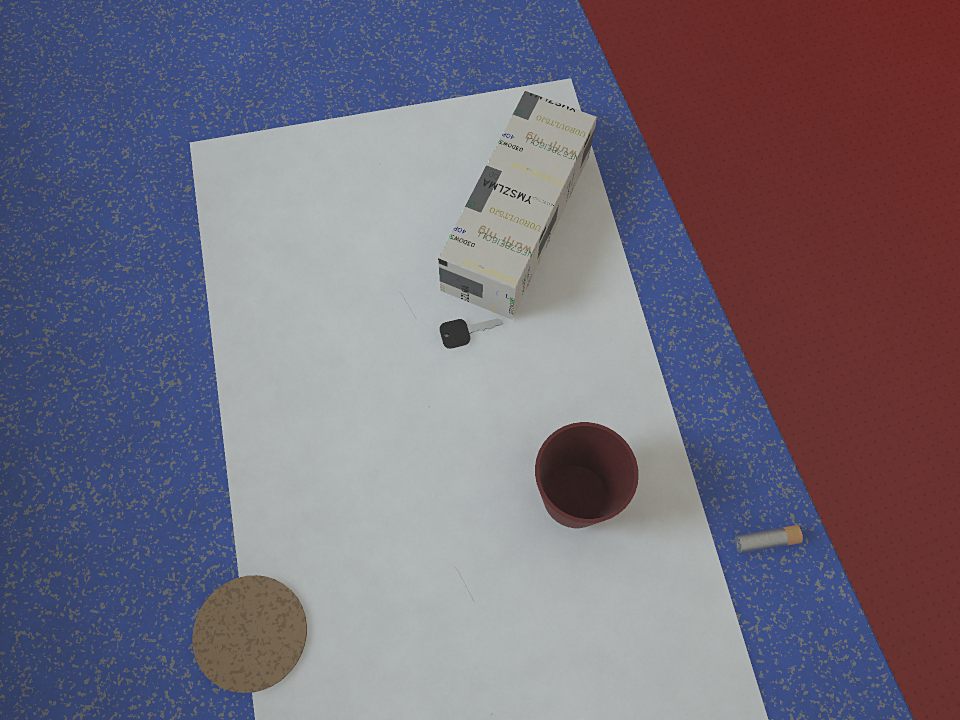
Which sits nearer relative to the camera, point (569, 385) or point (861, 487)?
point (569, 385)

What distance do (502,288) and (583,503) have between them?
0.607 feet

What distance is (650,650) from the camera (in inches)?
26.93

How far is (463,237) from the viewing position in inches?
29.29

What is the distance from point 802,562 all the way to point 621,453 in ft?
0.58

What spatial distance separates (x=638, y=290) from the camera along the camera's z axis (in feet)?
2.62

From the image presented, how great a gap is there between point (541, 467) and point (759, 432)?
20.3cm

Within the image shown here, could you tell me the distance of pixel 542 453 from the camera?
2.175ft

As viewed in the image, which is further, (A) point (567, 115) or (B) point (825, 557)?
(A) point (567, 115)

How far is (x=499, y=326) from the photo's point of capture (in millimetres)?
782

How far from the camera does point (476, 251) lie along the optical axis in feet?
2.42

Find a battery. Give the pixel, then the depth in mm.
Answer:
(768,539), 704 mm

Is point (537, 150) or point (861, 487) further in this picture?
point (861, 487)

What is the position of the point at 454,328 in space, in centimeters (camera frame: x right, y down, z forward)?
(-2.2, -2.7, 77.7)

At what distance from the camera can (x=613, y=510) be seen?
0.66 meters

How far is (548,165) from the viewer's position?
30.34 inches

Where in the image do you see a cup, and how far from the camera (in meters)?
(585, 474), 0.730 meters

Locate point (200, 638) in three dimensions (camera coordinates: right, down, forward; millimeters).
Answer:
(-210, 210, 680)

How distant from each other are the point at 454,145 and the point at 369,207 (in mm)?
102
